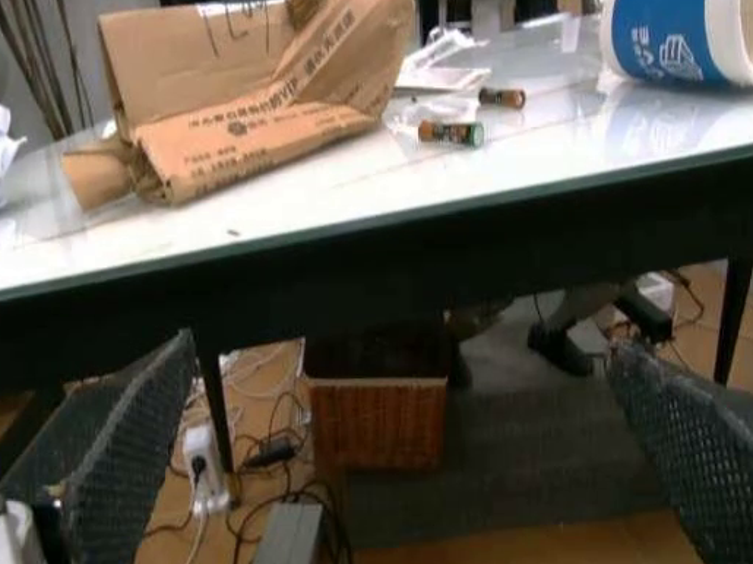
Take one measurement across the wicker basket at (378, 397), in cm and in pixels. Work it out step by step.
Actual size ≈ 29.3 cm
Opposite edges: (311, 402), (445, 394)
Apparent size = sqrt((445 - 311)^2 + (402 - 394)^2) = 134 px
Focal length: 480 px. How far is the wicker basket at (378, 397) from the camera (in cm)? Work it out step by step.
Depth = focal length * actual size / apparent size = 480 * 29.3 / 134 = 105.0 cm
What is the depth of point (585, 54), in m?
0.47
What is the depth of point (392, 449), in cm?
109.0
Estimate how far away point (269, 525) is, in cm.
113.8
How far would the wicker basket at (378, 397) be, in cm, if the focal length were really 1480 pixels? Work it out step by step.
Depth = focal length * actual size / apparent size = 1480 * 29.3 / 134 = 323.6 cm
